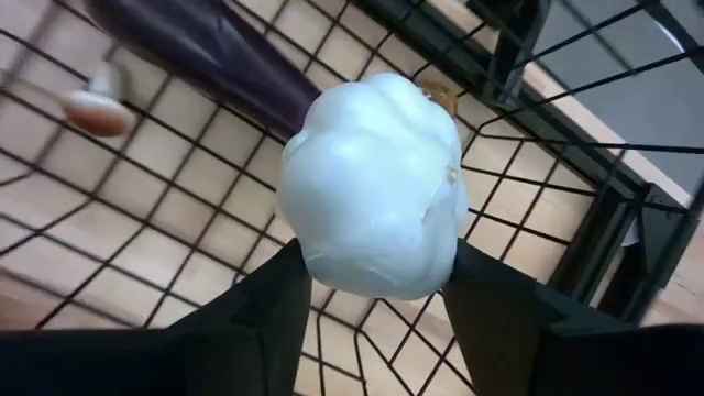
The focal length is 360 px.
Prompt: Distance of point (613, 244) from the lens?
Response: I'd say 26.1 centimetres.

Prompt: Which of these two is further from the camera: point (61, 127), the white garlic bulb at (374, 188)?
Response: The farther one is point (61, 127).

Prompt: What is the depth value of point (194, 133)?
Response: I'd estimate 19.4 centimetres.

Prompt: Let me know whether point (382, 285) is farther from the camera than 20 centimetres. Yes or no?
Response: No.

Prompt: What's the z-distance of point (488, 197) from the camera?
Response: Depth: 23.4 centimetres.

